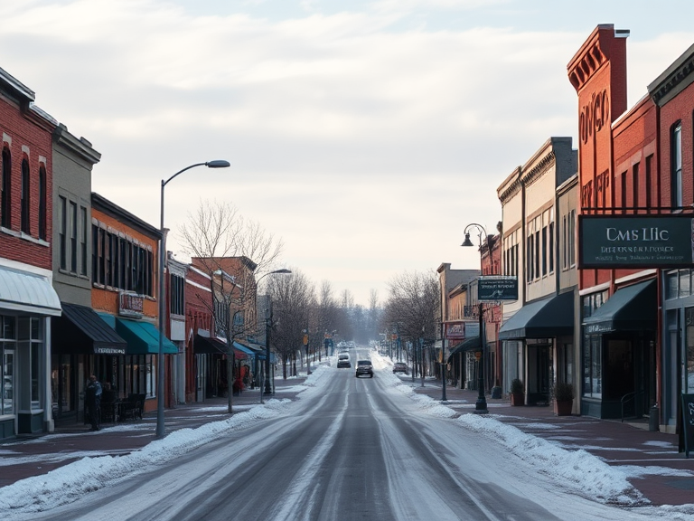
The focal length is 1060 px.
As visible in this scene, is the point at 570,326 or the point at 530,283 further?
the point at 530,283

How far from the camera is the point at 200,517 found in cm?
1421

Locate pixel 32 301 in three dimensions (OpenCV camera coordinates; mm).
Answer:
(-8658, 1131, 29504)

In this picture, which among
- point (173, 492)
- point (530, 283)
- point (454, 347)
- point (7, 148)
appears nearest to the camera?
point (173, 492)

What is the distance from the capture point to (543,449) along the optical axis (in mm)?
23758

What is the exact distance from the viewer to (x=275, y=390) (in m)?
75.6

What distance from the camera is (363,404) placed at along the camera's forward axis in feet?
188

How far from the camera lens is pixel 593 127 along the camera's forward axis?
38.7 m

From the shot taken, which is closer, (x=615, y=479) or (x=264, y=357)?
(x=615, y=479)

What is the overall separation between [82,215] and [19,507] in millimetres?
24496

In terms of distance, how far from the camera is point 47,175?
112ft

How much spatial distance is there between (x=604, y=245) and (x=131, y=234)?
27081mm

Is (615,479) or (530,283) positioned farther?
(530,283)

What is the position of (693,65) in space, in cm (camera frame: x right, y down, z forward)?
(862, -484, 2628)

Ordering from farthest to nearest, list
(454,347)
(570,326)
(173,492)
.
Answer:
1. (454,347)
2. (570,326)
3. (173,492)

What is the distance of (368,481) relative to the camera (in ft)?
59.4

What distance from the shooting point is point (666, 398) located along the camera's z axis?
2962 centimetres

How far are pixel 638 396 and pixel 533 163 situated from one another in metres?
17.1

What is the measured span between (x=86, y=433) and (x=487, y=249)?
43461 mm

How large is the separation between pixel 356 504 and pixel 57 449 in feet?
43.2

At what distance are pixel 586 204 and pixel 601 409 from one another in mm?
7816

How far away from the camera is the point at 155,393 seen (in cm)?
5168

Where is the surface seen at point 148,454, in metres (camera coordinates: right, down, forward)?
(-4.47, 4.38, 24.15)
